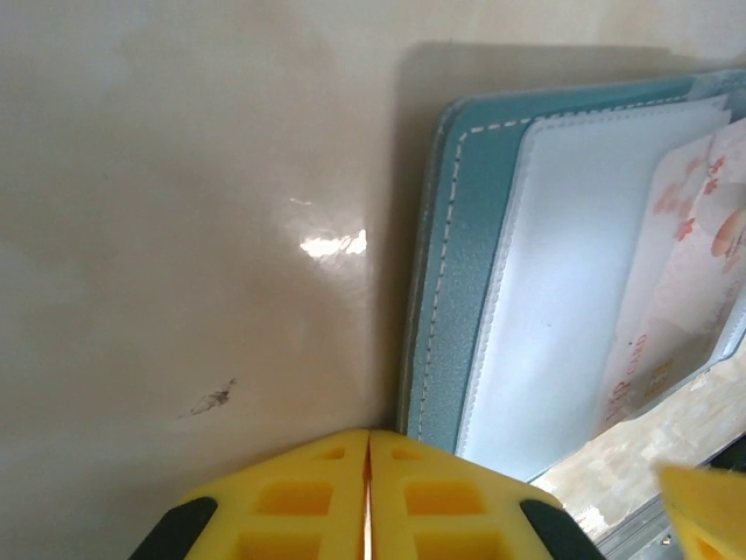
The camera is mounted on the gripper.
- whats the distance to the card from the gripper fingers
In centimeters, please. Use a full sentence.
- The card sits 9.5 centimeters from the gripper's fingertips.
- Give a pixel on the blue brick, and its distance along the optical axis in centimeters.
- The camera can't see the blue brick from here.
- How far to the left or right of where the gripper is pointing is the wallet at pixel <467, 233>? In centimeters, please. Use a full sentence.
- Measured left/right from the fingertips, the wallet at pixel <467, 233> sits 1.5 centimeters to the right.
